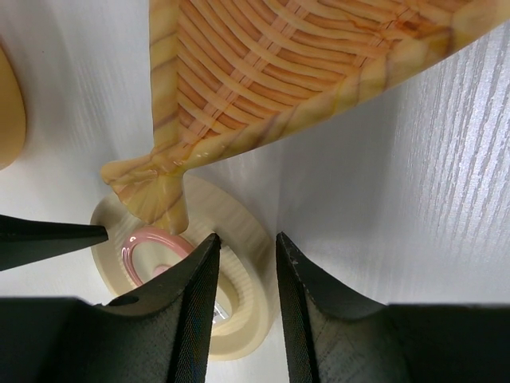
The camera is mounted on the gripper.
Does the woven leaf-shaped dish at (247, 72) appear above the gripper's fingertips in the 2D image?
Yep.
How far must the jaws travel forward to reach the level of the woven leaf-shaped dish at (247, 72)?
Approx. 7 millimeters.
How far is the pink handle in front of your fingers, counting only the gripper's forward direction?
7 millimeters or so.
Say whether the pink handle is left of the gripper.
Yep.
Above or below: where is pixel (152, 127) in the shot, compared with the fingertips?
Pixel (152, 127) appears above the fingertips in the shot.
